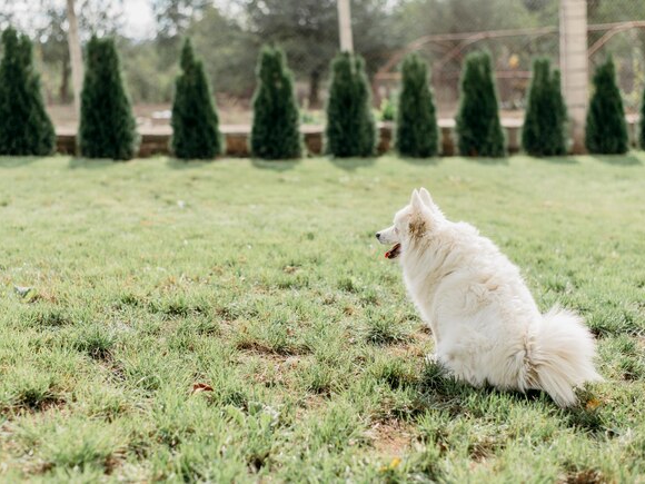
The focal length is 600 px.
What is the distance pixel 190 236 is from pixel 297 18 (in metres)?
18.7

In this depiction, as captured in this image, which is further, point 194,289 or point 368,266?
point 368,266

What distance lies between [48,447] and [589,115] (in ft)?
37.5

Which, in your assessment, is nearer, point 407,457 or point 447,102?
point 407,457

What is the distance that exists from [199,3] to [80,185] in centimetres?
1808

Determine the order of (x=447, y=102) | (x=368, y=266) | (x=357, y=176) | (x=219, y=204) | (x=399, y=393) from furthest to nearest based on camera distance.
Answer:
(x=447, y=102), (x=357, y=176), (x=219, y=204), (x=368, y=266), (x=399, y=393)

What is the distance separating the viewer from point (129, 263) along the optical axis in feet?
15.1

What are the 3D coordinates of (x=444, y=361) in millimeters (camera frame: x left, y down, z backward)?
(-598, 584, -2961)

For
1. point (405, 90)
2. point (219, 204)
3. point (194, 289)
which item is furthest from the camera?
point (405, 90)

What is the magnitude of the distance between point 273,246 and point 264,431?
299 centimetres

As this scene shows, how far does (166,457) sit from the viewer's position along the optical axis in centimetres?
219

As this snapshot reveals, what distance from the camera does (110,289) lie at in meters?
3.94

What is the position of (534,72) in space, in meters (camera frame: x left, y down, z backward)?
(-3.97, -3.17, -11.29)

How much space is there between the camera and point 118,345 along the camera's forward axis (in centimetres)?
316

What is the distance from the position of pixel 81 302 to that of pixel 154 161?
6.28 m

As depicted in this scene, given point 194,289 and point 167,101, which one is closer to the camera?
point 194,289

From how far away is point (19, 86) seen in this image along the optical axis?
9874mm

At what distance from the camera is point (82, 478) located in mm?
2023

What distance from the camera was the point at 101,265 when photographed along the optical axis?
4551 millimetres

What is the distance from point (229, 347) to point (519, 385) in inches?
58.5

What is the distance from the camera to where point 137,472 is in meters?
2.13

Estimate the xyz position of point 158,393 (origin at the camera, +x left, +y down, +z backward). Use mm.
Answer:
(719, 663, -2655)

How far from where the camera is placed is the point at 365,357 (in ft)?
10.6
